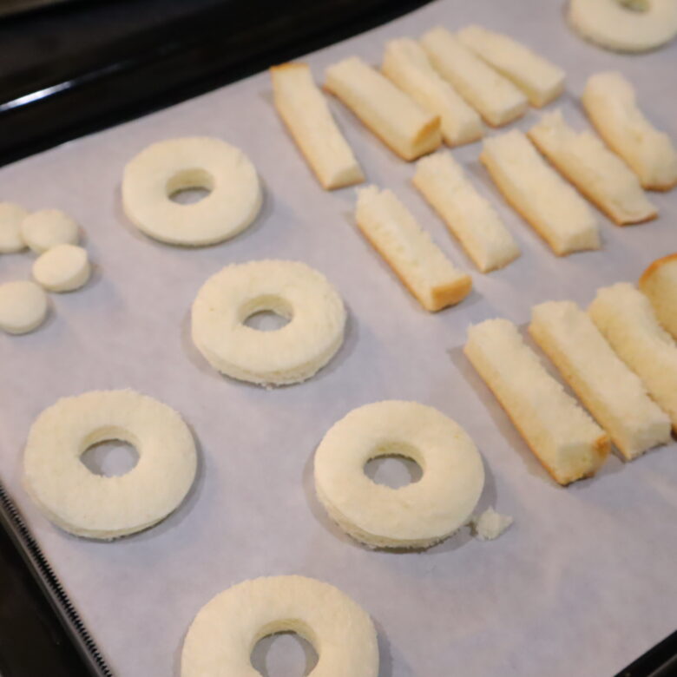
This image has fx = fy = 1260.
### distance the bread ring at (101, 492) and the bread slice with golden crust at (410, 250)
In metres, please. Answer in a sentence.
The real-world distance between the bread ring at (101, 492) and the bread slice with golden crust at (410, 250) is approximately 0.192 m.

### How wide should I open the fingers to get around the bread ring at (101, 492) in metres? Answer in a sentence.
From the image, the width of the bread ring at (101, 492) is estimated at 0.072 m.

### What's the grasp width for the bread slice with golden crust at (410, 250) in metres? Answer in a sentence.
The bread slice with golden crust at (410, 250) measures 0.024 m across.

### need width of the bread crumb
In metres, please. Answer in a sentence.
A gripper closing on the bread crumb needs an opening of about 0.012 m.

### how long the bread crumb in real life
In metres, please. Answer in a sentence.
Based on the photo, the length of the bread crumb is estimated at 0.017 m.

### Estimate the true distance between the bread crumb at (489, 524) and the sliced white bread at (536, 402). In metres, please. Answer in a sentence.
Taking depth into account, the bread crumb at (489, 524) and the sliced white bread at (536, 402) are 0.061 m apart.

